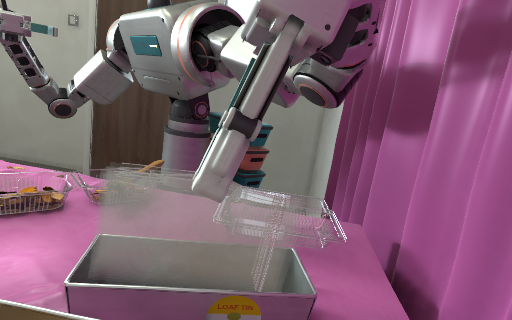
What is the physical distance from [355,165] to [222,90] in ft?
6.639

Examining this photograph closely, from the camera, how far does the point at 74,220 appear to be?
45.0 cm

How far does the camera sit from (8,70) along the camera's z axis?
2859mm

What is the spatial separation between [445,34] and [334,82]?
184mm

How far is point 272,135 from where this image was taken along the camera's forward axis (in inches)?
108.04

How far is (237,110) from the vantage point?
0.246 metres

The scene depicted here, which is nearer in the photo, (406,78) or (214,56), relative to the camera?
(406,78)

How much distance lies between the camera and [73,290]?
24.1 cm

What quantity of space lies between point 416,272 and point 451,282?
0.297 feet

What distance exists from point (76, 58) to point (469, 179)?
3074 millimetres

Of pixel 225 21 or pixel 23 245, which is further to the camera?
pixel 225 21

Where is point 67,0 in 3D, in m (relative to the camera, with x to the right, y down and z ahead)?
(-1.502, -1.271, 2.692)

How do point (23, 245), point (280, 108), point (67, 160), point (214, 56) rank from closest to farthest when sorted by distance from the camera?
point (23, 245) → point (214, 56) → point (280, 108) → point (67, 160)

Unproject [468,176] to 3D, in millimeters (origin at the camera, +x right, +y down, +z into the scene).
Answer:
(238, 18, 378)

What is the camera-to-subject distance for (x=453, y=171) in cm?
39.9

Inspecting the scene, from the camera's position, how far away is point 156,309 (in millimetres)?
255

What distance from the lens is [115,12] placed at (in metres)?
2.569

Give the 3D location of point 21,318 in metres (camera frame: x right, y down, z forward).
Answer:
(-0.151, 0.102, 0.217)

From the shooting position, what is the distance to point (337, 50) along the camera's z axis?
0.269 metres

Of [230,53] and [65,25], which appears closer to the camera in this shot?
[230,53]

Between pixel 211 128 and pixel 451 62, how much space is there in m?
1.055

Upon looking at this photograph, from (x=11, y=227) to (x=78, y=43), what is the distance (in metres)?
2.808

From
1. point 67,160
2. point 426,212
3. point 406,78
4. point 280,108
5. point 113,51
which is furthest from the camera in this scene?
point 67,160
